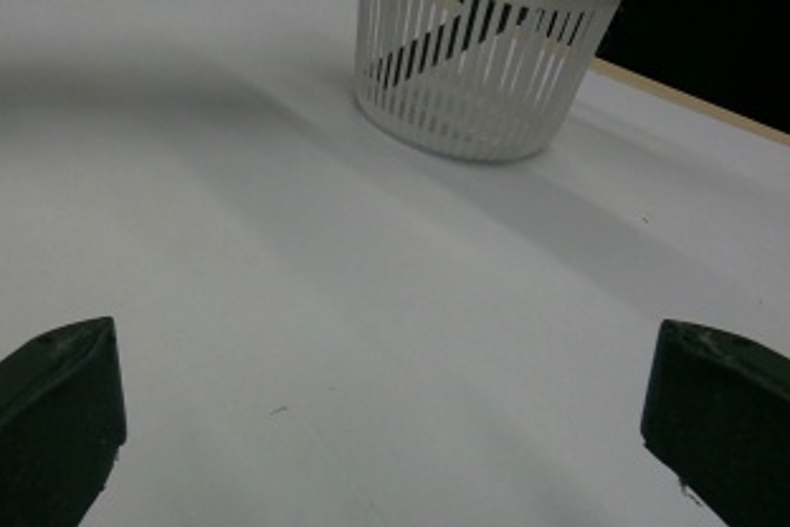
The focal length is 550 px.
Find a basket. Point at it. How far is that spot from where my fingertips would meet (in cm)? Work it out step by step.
Where the fingertips would meet: at (379, 335), depth ≈ 11.2 cm
Basket: at (479, 77), depth ≈ 27.9 cm
Forward = object depth − fingertip depth = 27.9 − 11.2 = 16.7 cm
Right of the fingertips ≈ 6.4 cm
Down from the fingertips ≈ -12.1 cm
Total distance = √(forward² + right² + down²) = √(16.7² + 6.4² + (-12.1)²) = 21.6 cm
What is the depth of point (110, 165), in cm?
27.7
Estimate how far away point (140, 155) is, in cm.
28.7
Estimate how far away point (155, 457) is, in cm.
16.3
